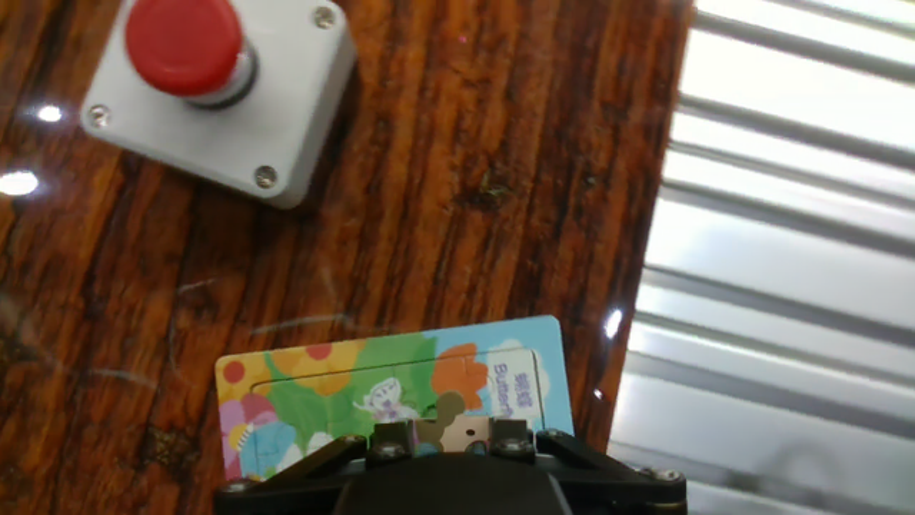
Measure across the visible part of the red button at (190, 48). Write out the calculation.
Real size ~ 3.2 cm
Opposite edges: (127, 48), (242, 48)
Size in the image = 242 - 127 = 115 px
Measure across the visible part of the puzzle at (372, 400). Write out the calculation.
Real size ~ 14.7 cm
Opposite edges: (220, 420), (563, 375)
Size in the image = sqrt((563 - 220)**2 + (420 - 375)**2) = 346 px
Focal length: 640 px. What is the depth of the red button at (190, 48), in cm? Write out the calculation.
Depth = focal length * real size / size in the image = 640 * 3.2 / 115 = 17.8 cm
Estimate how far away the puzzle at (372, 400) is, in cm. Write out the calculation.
Depth = focal length * real size / size in the image = 640 * 14.7 / 346 = 27.2 cm
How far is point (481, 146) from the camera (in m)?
0.290
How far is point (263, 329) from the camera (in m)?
0.280
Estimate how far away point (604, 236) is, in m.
0.291
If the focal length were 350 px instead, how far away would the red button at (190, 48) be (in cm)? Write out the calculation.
Depth = focal length * real size / size in the image = 350 * 3.2 / 115 = 9.7 cm
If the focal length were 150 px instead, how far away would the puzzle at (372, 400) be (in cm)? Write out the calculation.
Depth = focal length * real size / size in the image = 150 * 14.7 / 346 = 6.4 cm
